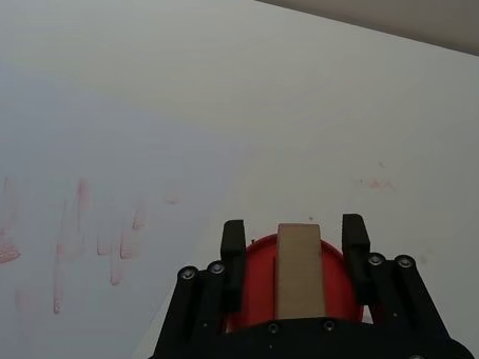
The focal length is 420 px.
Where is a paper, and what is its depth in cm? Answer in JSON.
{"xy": [106, 137], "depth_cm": 25.9}
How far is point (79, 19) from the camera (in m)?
0.348
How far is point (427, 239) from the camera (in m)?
0.232
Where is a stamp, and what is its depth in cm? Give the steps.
Position in the image: (301, 265)
Edge pixels: (276, 271), (322, 271)
Apparent size = 322 − 276 = 46 px
Actual size ≈ 1.6 cm
Distance from the camera = focal length × actual size ÷ apparent size = 420 × 1.6 ÷ 46 = 14.6 cm
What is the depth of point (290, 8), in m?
0.402
